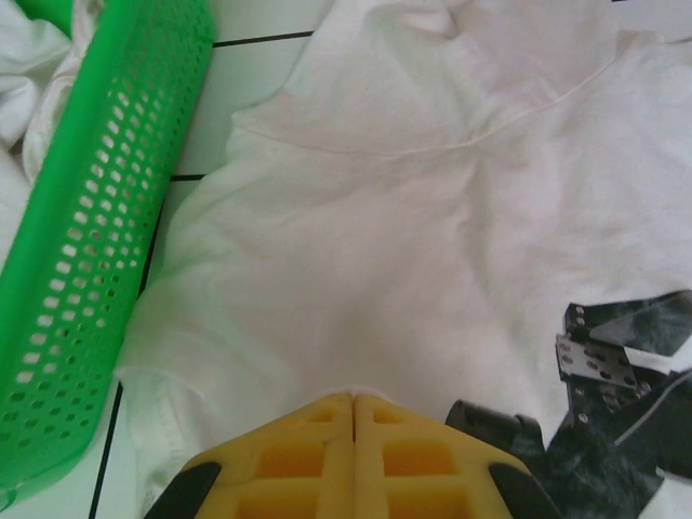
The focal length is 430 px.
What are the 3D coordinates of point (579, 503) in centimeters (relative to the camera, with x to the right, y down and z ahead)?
(9.1, 9.4, 16.4)

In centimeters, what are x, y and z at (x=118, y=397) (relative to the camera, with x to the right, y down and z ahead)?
(-12.0, 7.2, 22.6)

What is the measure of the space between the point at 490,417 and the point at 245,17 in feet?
0.937

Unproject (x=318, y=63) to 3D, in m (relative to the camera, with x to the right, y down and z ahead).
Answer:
(-0.016, -0.122, 0.262)

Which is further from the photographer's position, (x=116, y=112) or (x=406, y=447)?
(x=116, y=112)

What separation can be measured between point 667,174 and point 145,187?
255 mm

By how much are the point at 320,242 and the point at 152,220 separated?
0.096 metres

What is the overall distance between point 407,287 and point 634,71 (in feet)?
0.524

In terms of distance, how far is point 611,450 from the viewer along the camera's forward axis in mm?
165

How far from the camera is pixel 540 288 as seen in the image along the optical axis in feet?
0.639

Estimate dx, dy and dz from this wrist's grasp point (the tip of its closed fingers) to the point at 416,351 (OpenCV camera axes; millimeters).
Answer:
(32, 7, 105)

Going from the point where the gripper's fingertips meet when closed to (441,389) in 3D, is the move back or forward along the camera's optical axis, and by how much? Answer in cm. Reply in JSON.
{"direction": "forward", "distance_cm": 9.7}

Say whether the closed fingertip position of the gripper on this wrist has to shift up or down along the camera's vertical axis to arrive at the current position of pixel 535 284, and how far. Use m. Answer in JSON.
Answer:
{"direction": "up", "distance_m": 0.024}

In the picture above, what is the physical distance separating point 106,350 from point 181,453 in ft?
0.208

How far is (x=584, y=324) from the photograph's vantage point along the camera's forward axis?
0.603 ft

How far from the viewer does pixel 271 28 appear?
10.99 inches

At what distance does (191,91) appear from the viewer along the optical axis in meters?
0.259

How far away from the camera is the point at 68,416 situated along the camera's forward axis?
19.4 cm

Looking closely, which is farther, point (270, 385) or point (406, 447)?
point (270, 385)

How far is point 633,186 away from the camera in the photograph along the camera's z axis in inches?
7.82

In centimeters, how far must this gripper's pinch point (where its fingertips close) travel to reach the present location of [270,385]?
12.4

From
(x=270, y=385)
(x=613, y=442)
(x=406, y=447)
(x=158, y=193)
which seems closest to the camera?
(x=406, y=447)

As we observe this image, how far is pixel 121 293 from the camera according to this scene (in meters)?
0.217

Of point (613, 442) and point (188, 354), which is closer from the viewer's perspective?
point (613, 442)

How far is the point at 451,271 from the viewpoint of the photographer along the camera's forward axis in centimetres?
20.6

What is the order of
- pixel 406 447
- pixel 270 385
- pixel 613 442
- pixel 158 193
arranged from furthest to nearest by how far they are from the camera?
pixel 158 193, pixel 270 385, pixel 613 442, pixel 406 447

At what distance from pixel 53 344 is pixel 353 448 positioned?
0.158m
